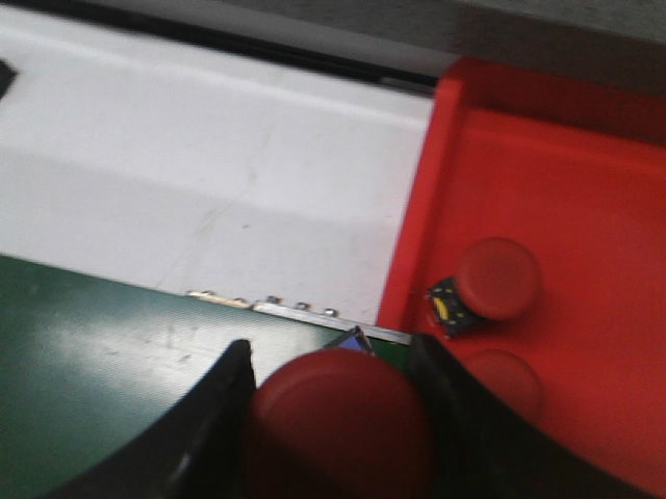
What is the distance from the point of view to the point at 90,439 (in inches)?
8.56

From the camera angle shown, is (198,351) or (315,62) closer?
(198,351)

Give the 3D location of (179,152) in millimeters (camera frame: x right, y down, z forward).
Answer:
(-99, -56, 340)

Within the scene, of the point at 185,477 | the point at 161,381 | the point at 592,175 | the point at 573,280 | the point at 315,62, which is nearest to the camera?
the point at 185,477

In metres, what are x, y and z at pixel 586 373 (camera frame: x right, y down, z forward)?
(0.142, 0.076, 0.287)

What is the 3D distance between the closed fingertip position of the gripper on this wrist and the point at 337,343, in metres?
0.08

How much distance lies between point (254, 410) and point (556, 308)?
0.822ft

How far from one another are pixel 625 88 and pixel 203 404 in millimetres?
294

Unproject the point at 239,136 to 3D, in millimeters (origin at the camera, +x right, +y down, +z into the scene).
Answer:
(-60, -67, 343)

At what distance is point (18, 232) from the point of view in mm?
318

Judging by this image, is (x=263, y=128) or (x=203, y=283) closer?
(x=203, y=283)

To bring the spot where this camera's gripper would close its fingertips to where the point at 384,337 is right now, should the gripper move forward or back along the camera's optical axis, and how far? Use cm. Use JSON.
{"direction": "forward", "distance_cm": 10.9}

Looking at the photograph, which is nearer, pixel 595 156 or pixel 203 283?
pixel 203 283

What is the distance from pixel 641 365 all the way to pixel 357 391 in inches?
10.34

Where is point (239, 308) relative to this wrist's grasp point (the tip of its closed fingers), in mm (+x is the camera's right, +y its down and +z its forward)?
(-44, 0, 117)

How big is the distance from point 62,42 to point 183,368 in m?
0.27

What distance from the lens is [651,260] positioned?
308 mm

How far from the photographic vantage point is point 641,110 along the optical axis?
1.009 feet

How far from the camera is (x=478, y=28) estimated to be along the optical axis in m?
0.27

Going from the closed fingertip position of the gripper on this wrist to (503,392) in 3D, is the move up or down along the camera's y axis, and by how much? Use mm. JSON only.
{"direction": "down", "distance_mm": 32}

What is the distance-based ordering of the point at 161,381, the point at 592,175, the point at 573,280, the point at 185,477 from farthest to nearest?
the point at 592,175 → the point at 573,280 → the point at 161,381 → the point at 185,477

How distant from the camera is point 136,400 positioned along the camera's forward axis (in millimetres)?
222

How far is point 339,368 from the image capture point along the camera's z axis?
9.4cm

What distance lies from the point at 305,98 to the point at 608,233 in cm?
21.1

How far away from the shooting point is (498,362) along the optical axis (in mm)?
215

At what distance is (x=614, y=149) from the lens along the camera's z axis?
33.1 cm

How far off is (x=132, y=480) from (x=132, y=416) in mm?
172
